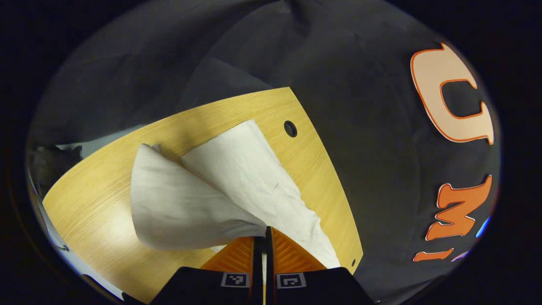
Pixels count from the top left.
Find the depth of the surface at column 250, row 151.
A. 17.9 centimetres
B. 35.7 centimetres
B.
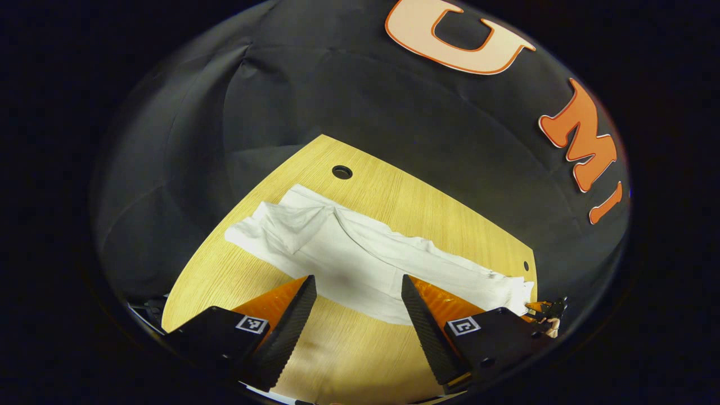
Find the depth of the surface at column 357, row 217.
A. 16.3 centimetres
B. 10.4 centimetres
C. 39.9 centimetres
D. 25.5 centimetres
C.
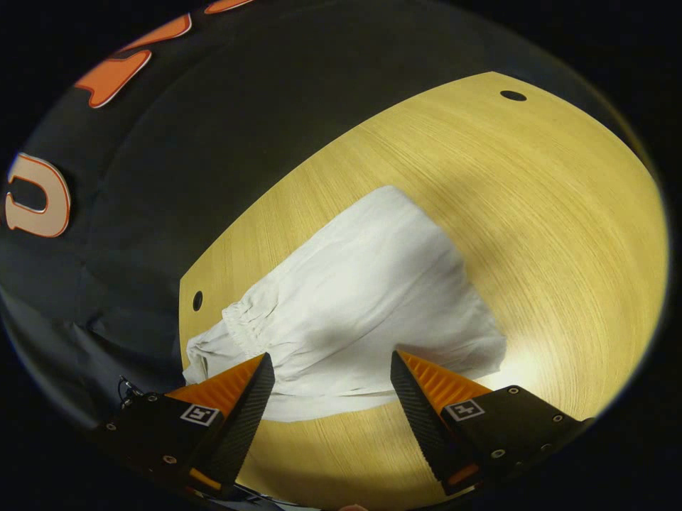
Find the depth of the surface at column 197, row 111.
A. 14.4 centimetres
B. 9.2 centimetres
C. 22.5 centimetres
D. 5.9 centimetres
C.
